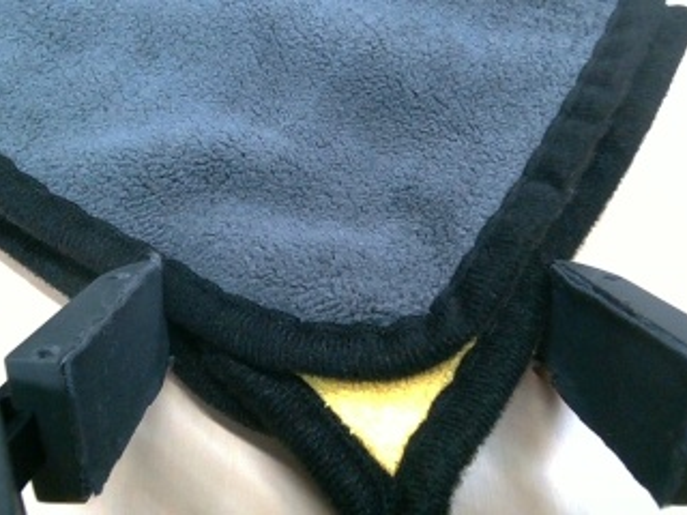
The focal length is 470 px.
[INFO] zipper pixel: Not in the image.
[INFO] cloth (x, y): (290, 183)
[INFO] pixel (522, 69) distance to camera (centimeters): 15
[INFO] can see the yellow underside: Yes.
